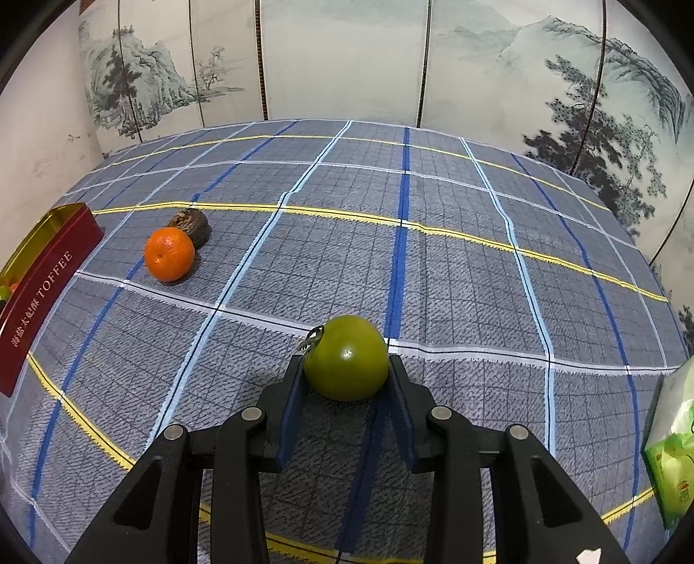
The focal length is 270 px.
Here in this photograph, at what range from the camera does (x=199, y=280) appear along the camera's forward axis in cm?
16.5

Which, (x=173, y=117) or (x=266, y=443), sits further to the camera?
(x=173, y=117)

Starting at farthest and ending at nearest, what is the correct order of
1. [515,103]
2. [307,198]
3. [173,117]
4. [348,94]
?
[173,117]
[348,94]
[515,103]
[307,198]

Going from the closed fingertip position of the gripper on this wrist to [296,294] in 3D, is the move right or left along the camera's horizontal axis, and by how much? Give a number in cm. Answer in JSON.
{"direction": "left", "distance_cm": 3.0}

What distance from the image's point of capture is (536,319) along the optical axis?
0.145m

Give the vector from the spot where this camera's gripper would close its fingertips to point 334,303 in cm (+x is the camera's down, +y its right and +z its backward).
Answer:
(-3.1, -0.7, -2.5)

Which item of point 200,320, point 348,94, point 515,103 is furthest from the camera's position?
point 348,94

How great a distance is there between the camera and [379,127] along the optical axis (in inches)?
15.69

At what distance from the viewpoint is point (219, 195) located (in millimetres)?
239

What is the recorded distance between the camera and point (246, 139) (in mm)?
363

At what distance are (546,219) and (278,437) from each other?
32.2 cm

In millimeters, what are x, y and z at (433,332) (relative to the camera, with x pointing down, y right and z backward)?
(21, 49, -141)

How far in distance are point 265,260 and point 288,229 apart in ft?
0.121

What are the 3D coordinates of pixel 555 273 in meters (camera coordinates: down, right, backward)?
(-0.018, 0.179, -0.175)

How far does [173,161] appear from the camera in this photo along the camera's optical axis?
33.7 cm

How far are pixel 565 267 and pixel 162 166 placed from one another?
0.557m

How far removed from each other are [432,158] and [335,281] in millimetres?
257

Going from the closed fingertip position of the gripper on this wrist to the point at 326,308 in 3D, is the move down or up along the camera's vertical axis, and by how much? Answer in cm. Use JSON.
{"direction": "up", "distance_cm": 2.8}

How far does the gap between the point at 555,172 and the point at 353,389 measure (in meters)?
0.562

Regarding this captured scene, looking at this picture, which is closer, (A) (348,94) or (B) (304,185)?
(B) (304,185)

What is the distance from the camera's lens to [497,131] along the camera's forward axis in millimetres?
558

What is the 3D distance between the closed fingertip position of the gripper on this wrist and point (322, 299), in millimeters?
45

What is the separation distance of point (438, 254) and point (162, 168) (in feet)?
1.395

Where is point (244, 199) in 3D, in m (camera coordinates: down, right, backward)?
(-0.090, -0.096, -0.230)

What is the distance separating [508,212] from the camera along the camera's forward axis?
0.229 meters

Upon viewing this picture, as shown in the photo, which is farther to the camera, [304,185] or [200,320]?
[304,185]

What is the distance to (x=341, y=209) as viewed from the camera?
0.216 meters
